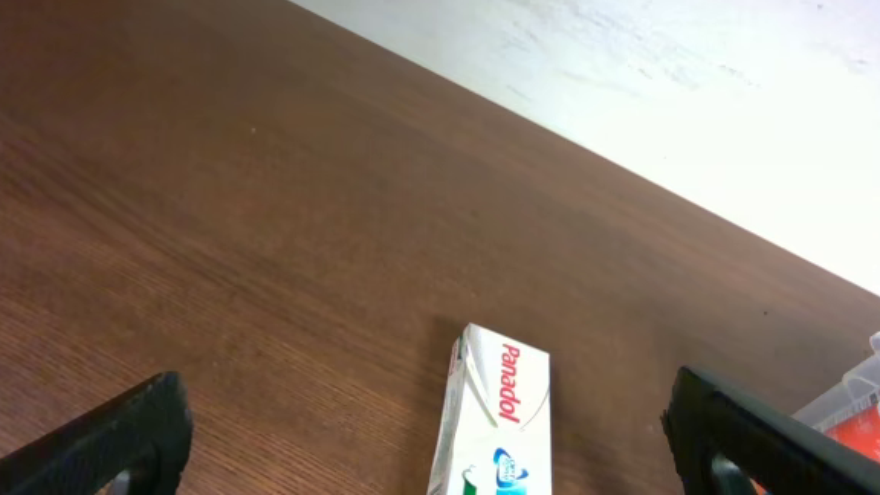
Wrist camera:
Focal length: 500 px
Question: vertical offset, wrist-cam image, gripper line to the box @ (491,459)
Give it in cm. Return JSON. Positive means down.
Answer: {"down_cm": 12.2}

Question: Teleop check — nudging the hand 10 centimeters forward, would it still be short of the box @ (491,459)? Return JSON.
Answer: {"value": false}

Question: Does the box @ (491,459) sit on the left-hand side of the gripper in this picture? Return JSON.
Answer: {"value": false}

